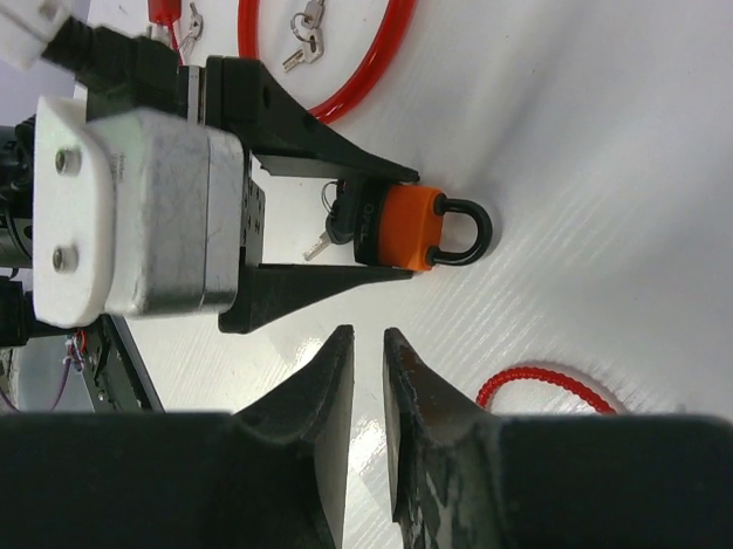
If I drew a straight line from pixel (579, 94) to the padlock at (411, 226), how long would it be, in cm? 9.1 centimetres
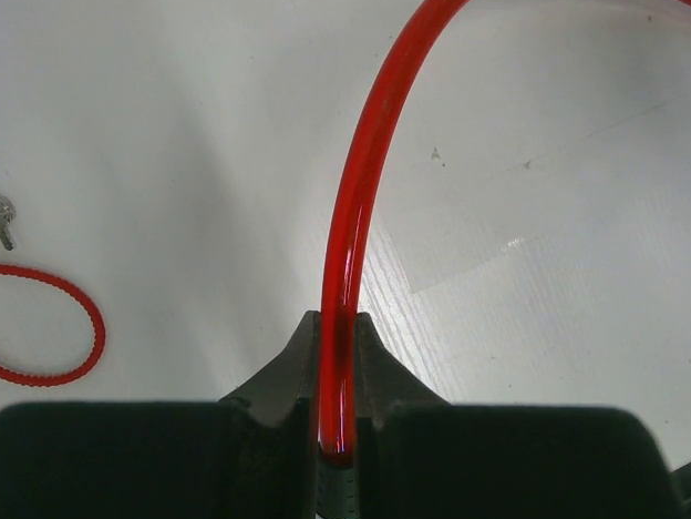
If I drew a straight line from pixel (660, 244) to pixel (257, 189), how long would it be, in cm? 26.8 centimetres
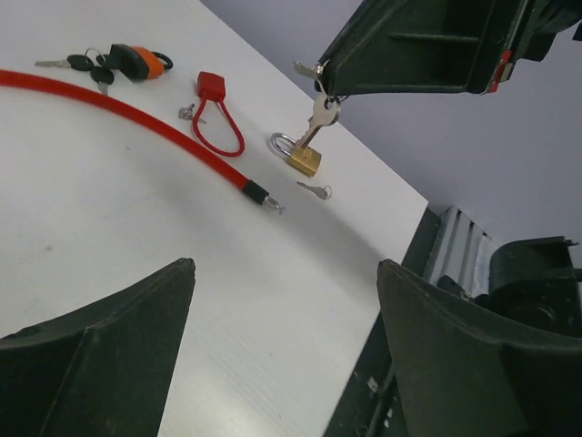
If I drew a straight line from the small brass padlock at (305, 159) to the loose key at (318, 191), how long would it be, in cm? 4.5 centimetres
